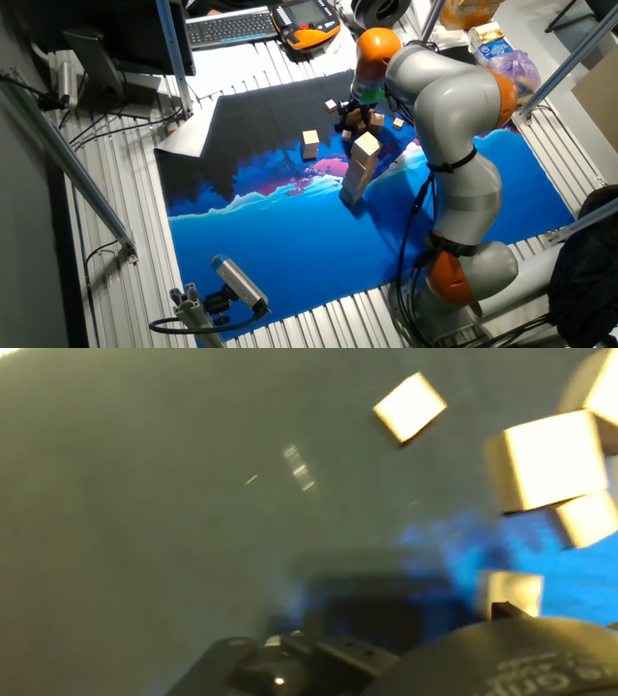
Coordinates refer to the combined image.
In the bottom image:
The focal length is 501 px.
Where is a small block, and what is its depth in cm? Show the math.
Pixel: (408, 405)
Edges: (392, 390), (425, 427)
Span in the image = √((425 - 392)² + (427 - 390)²) = 50 px
Actual span ≈ 3.1 cm
Depth = focal length · actual span / span in the image = 501 · 3.1 / 50 = 31.1 cm
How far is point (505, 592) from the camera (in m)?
0.318
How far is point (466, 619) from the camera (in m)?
0.347
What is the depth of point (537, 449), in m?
0.305
